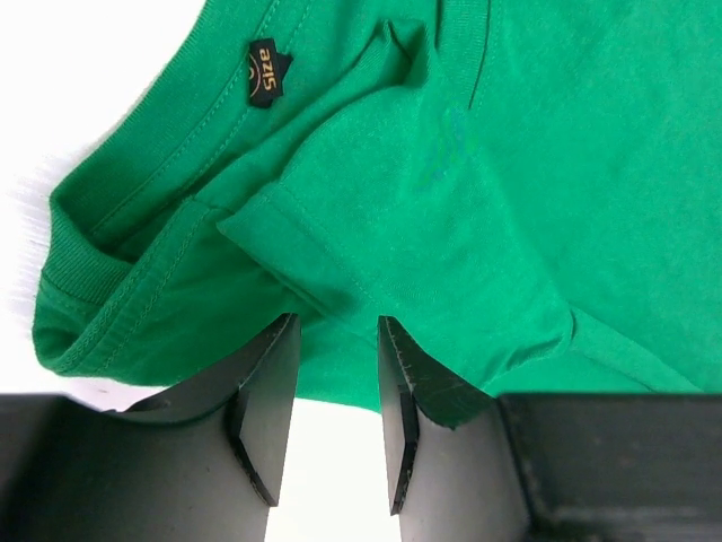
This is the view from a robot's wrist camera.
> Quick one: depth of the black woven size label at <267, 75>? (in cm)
12.8cm
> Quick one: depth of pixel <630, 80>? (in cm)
18.3cm
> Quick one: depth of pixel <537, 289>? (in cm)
21.2cm
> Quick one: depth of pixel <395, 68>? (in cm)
14.4cm
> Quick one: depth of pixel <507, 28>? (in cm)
15.5cm
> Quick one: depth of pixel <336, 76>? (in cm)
13.9cm
